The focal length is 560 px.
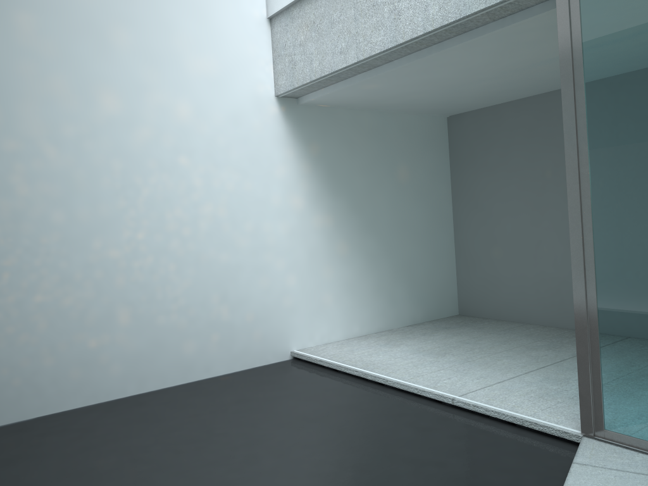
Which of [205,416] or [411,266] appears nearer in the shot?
[205,416]

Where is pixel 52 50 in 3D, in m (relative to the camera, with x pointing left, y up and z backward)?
(1.71, 1.09, -3.54)

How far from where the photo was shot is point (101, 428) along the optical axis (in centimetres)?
315

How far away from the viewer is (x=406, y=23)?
10.7 ft

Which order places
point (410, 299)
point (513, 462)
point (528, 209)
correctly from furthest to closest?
point (410, 299)
point (528, 209)
point (513, 462)

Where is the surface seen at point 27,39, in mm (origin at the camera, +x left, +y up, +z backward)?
(1829, 1135, -3459)

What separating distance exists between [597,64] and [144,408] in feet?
10.2

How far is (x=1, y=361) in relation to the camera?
10.9ft

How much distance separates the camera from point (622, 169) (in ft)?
7.65

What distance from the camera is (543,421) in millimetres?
2699

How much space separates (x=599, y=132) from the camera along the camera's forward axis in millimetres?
2401

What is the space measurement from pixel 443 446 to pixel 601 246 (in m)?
1.16

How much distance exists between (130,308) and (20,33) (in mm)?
1851

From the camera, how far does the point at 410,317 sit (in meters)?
5.28

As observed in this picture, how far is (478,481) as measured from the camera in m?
2.27

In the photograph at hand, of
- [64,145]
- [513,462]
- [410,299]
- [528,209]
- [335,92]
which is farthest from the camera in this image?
[410,299]

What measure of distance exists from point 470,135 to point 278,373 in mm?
2934

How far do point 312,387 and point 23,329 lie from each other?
5.98ft

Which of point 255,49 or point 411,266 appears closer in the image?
point 255,49

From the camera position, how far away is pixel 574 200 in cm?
250

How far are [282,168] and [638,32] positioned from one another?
278 centimetres

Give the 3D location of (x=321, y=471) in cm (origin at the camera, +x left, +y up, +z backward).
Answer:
(1, -108, -245)

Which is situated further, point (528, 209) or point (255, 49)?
point (528, 209)
